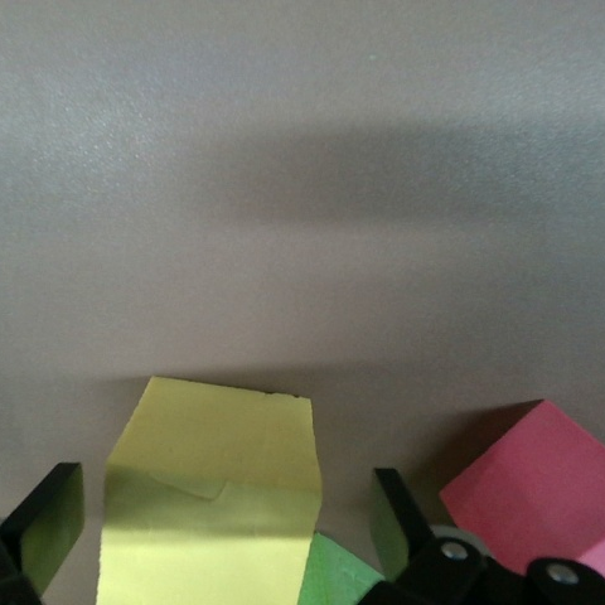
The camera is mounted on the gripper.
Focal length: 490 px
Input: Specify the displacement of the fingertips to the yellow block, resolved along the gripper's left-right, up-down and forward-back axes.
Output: 0.1 inches to the left, 0.5 inches up, 1.0 inches back.
